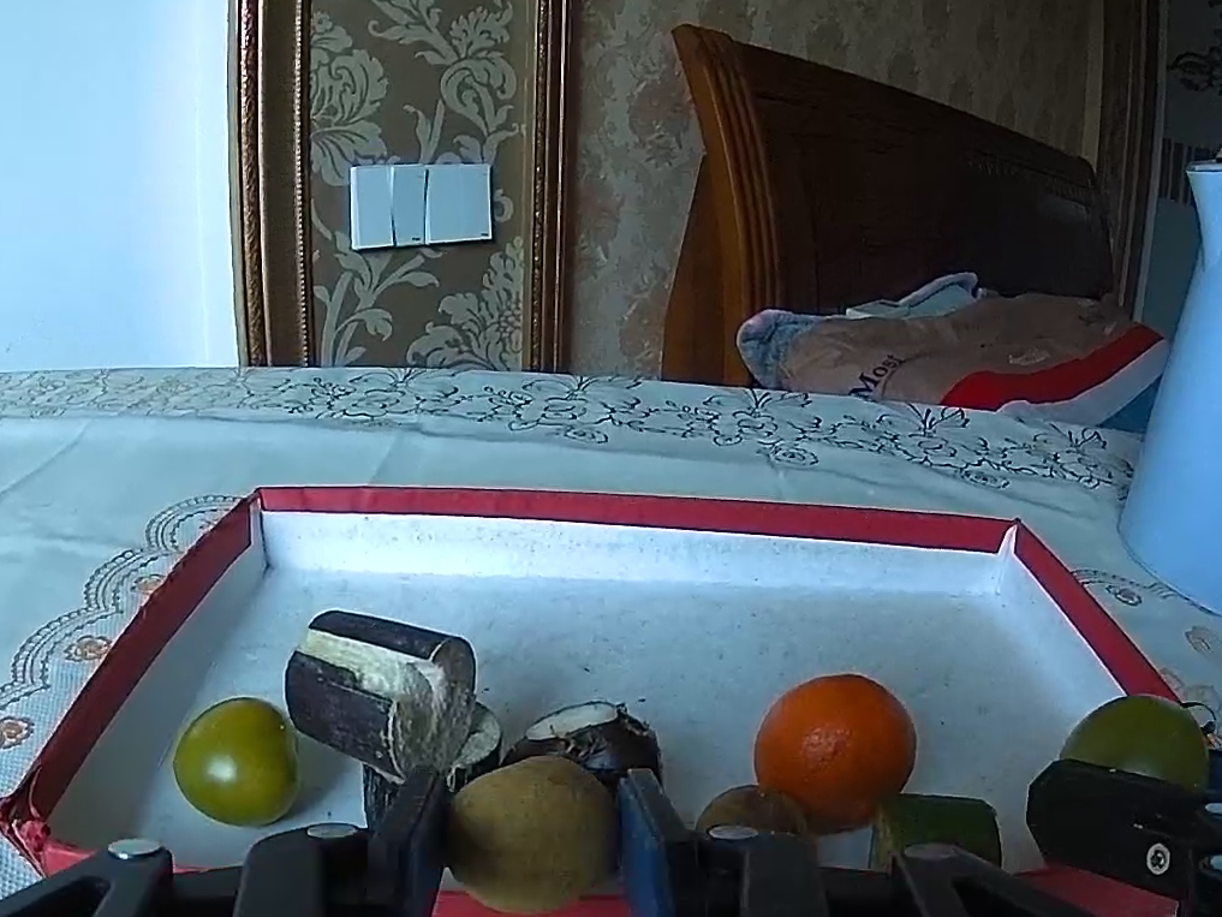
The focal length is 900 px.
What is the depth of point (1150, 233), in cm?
268.3
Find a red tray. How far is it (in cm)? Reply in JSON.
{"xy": [638, 510], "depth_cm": 34.2}
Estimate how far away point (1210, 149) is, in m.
2.416
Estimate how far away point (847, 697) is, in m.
0.216
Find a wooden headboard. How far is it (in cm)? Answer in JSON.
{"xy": [878, 243], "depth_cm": 134.1}
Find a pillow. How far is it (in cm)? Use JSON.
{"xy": [951, 357], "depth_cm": 109.7}
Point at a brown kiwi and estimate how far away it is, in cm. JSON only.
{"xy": [532, 832], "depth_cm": 13.6}
